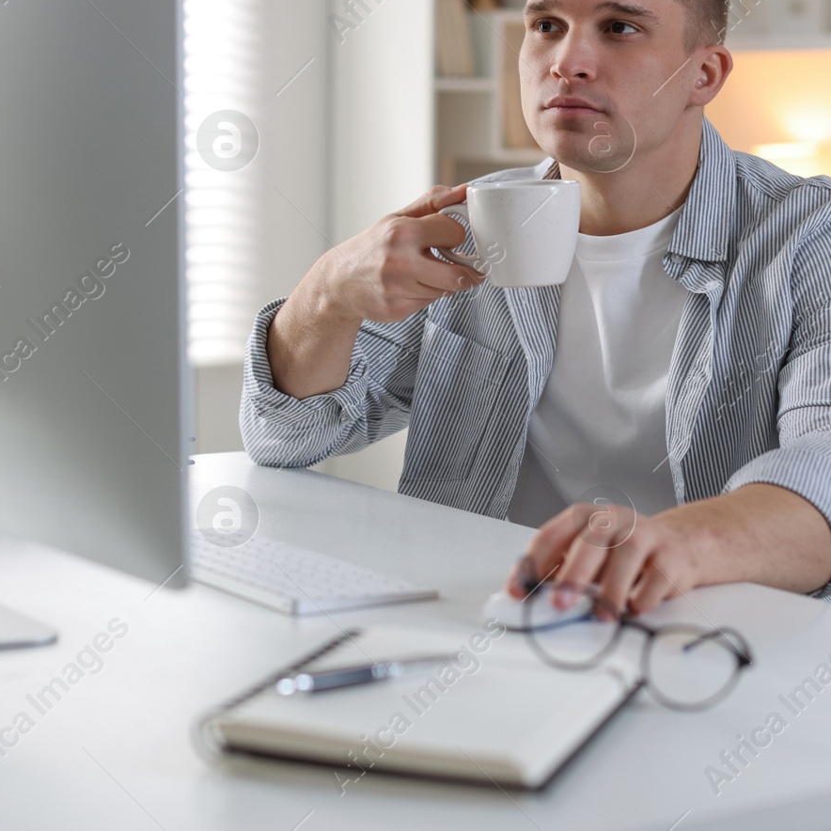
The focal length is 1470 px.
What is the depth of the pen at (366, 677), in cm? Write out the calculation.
Edges: (275, 687), (456, 660)
Physical span parallel to the image plane ≈ 10.4 cm
Span in pixels = √((456 - 275)² + (687 - 660)²) = 183 px
Distance from the camera = focal length · physical span / span in pixels = 1470 · 10.4 / 183 = 83.5 cm
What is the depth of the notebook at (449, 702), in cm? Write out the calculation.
Edges: (198, 732), (638, 677)
Physical span parallel to the image plane ≈ 23.0 cm
Span in pixels = √((638 - 198)² + (732 - 677)²) = 443 px
Distance from the camera = focal length · physical span / span in pixels = 1470 · 23.0 / 443 = 76.3 cm
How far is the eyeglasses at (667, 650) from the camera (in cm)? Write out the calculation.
Edges: (521, 617), (738, 679)
Physical span parallel to the image plane ≈ 14.2 cm
Span in pixels = √((738 - 521)² + (679 - 617)²) = 226 px
Distance from the camera = focal length · physical span / span in pixels = 1470 · 14.2 / 226 = 92.4 cm
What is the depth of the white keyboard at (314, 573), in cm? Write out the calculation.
Edges: (196, 531), (430, 599)
Physical span parallel to the image plane ≈ 18.1 cm
Span in pixels = √((430 - 196)² + (599 - 531)²) = 244 px
Distance from the camera = focal length · physical span / span in pixels = 1470 · 18.1 / 244 = 109.0 cm
